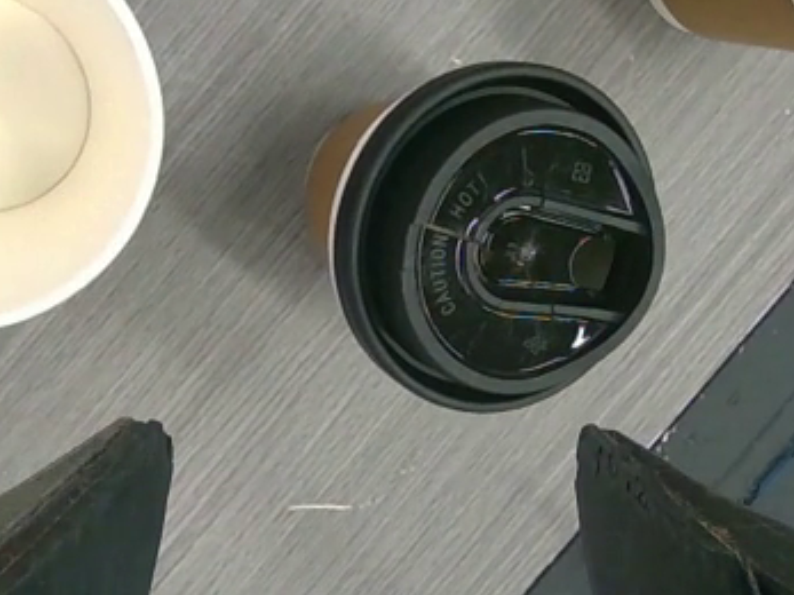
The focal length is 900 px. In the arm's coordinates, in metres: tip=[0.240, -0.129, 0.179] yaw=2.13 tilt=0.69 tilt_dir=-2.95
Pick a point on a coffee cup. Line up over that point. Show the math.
Coffee cup: pixel (486, 211)
Spot straight below the gripper: (233, 268)
Error right in the picture ~ 0.044 m
Error up in the picture ~ 0.030 m
Picture right, in the arm's axes = (cos(yaw), sin(yaw)) = (cos(2.13), sin(2.13)) = (-0.531, 0.848)
Picture up, in the arm's axes = (-sin(yaw), cos(yaw)) = (-0.848, -0.531)
Move = error right * picture right + error up * picture up = 0.044 * (-0.531, 0.848) + 0.030 * (-0.848, -0.531) = (-0.049, 0.021) m
Goal = tip + move = (0.240, -0.129) + (-0.049, 0.021) = (0.191, -0.108) m
Distance to move = sqrt((-0.049)**2 + 0.021**2) = 0.053 m
Already lined up (within 0.02 m)? 0.053 >= 0.02, so no
